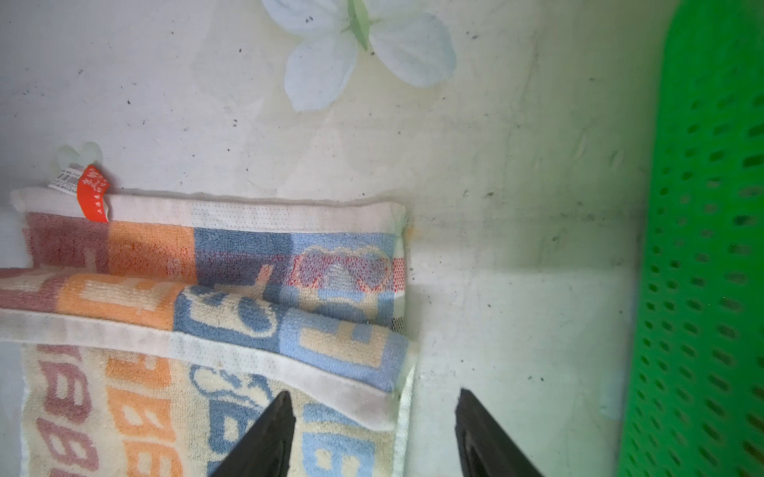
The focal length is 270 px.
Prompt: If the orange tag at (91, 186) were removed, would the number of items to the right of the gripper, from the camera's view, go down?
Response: No.

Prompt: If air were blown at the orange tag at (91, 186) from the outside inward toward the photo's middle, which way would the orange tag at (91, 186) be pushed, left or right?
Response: Right.

